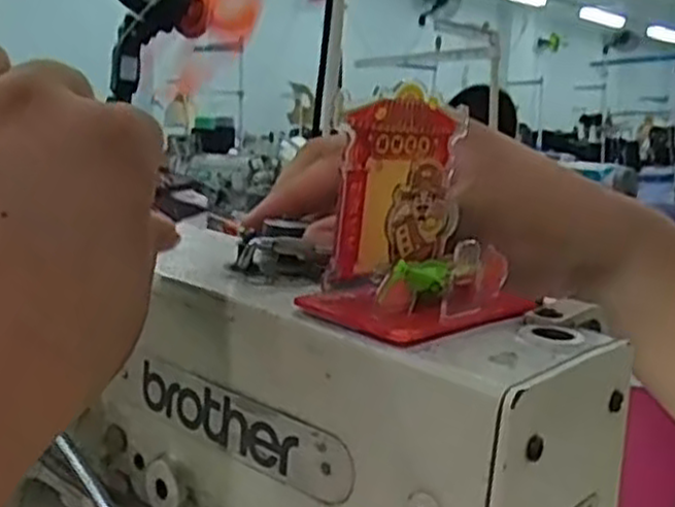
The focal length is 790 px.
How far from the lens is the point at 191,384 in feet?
0.92

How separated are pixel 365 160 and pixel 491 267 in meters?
0.06

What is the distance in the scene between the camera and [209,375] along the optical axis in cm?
27.4

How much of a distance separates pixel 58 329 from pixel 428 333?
10.6 cm

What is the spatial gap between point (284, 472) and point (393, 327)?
0.206 feet

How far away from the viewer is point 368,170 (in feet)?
0.83

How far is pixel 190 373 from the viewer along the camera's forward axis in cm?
28.2

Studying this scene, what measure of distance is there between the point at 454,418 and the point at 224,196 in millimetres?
1354

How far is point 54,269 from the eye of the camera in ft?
0.61

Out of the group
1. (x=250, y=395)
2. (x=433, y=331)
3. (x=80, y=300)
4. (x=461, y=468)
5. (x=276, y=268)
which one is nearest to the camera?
(x=80, y=300)

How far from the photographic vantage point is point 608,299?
34.4cm

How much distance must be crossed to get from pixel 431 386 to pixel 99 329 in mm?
88

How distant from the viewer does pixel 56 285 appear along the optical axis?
18.4 cm

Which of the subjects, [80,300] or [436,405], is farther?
[436,405]

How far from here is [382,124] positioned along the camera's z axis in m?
0.26

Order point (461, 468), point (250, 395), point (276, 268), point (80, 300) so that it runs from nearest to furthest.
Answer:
point (80, 300), point (461, 468), point (250, 395), point (276, 268)

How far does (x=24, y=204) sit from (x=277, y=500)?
0.420 feet

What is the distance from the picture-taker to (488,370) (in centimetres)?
21.6

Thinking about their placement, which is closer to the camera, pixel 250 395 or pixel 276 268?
pixel 250 395

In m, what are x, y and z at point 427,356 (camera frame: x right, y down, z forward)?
(0.025, 0.029, 0.222)

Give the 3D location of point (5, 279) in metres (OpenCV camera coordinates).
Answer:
(-0.074, 0.006, 0.177)

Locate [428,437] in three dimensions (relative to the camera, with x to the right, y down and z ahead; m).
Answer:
(0.025, 0.050, 0.215)
